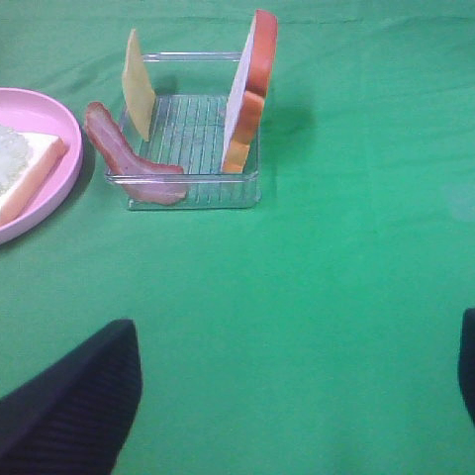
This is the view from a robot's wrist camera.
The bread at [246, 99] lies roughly 0.329 m from the fingertips.
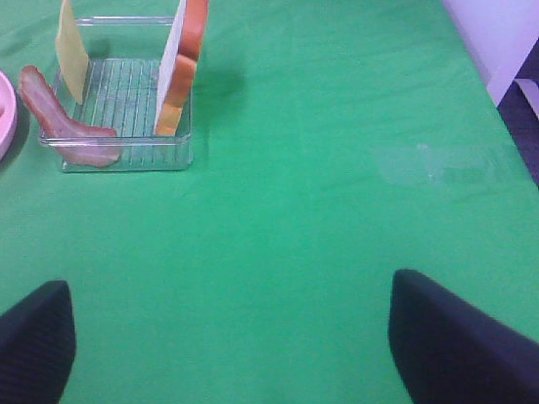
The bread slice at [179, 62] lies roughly 0.329 m from the fingertips.
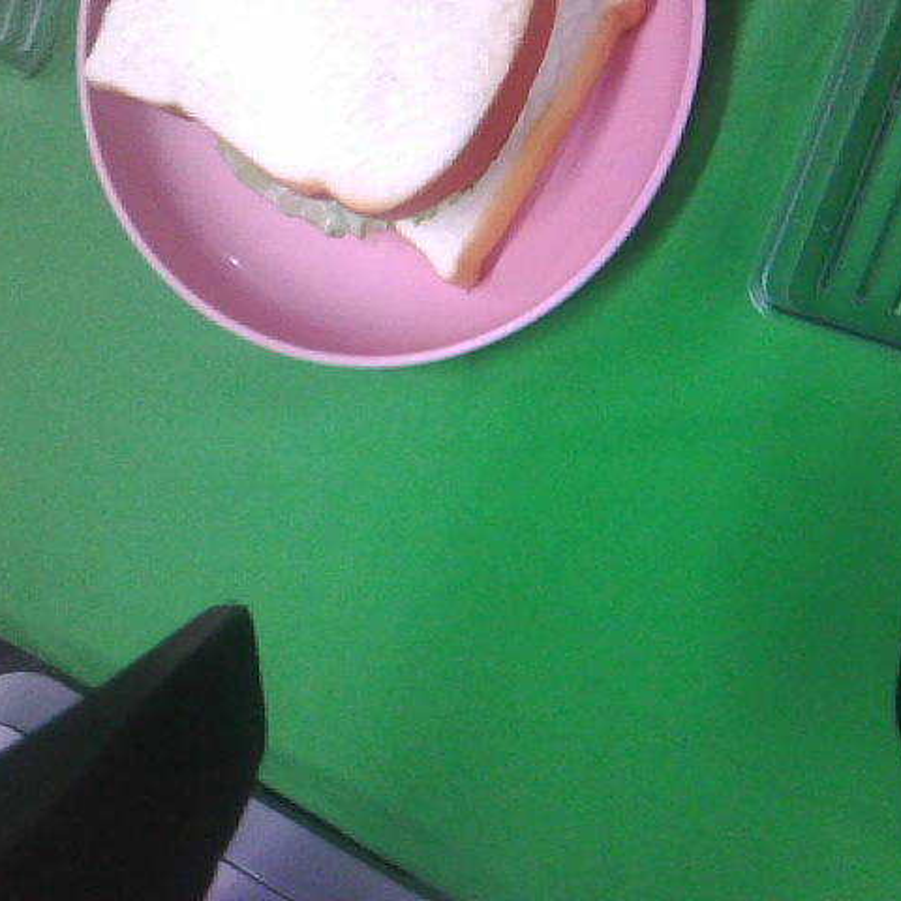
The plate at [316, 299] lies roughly 0.219 m from the fingertips.
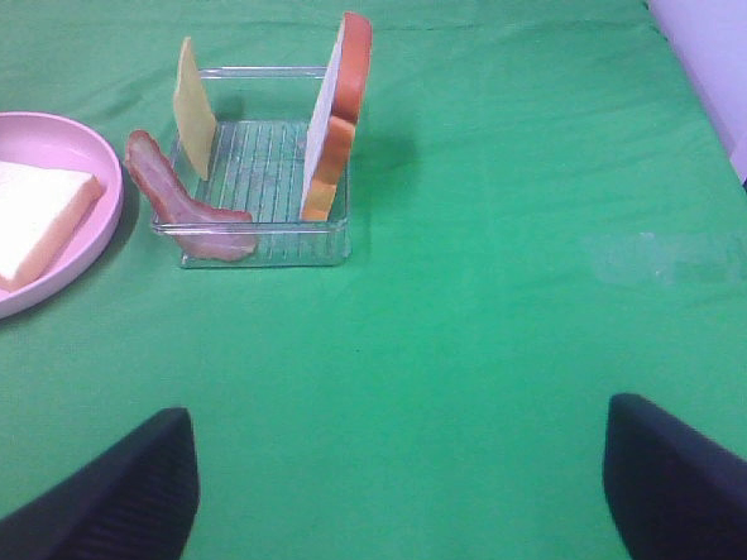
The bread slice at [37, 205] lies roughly 0.430 m from the fingertips.
